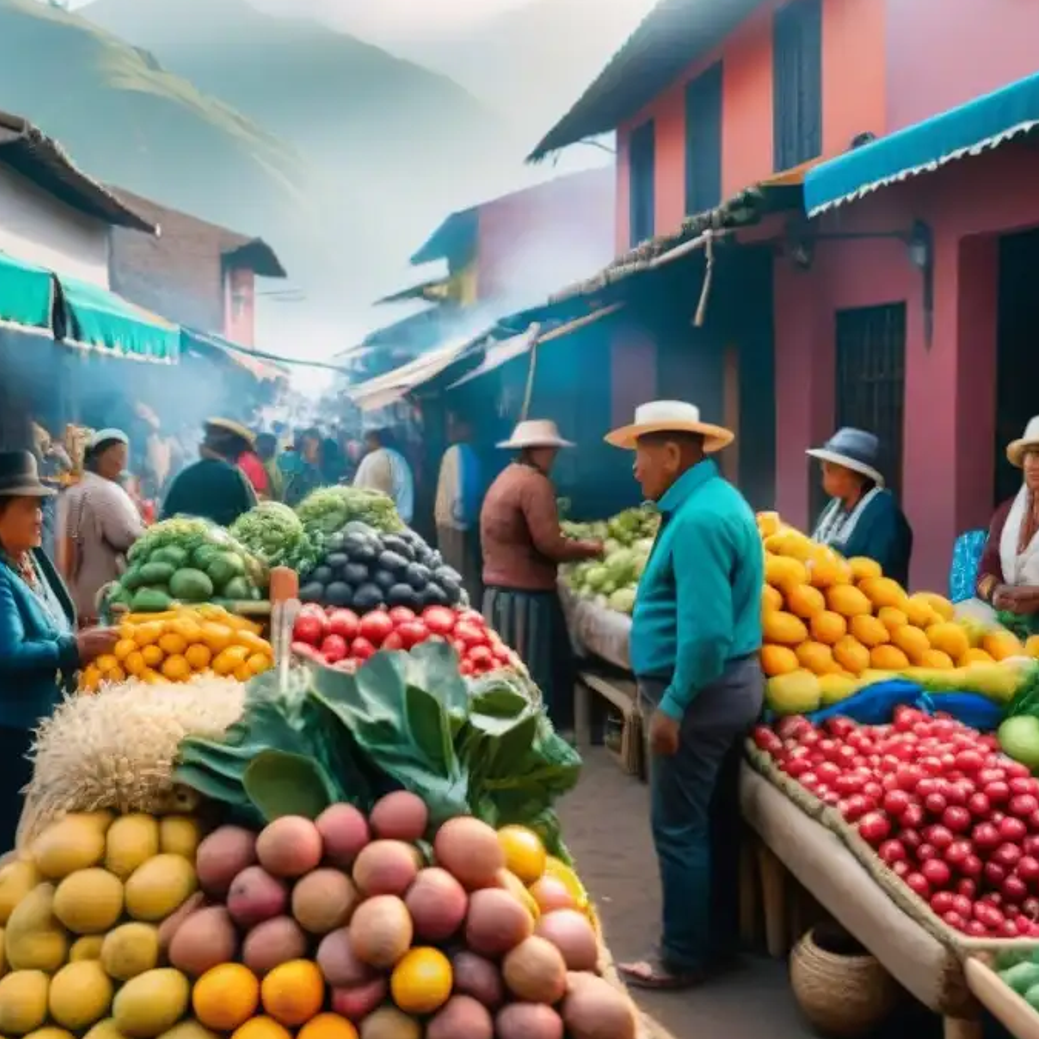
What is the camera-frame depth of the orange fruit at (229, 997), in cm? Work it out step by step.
Edge pixels: (225, 963), (225, 1032)
True size across the view ≈ 13.5 cm
Size in the image = 1032 − 963 = 69 px
Focal length ≈ 1390 px
Distance = focal length × true size / size in the image = 1390 × 13.5 / 69 = 272.0 cm
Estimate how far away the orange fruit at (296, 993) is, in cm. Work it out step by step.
Edge pixels: (292, 960), (292, 1027)
True size across the view ≈ 13.2 cm
Size in the image = 1027 − 960 = 67 px
Distance = focal length × true size / size in the image = 1390 × 13.2 / 67 = 273.9 cm
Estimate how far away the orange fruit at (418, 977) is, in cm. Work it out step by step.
Edge pixels: (421, 946), (421, 1016)
True size across the view ≈ 13.8 cm
Size in the image = 1016 − 946 = 70 px
Distance = focal length × true size / size in the image = 1390 × 13.8 / 70 = 274.0 cm
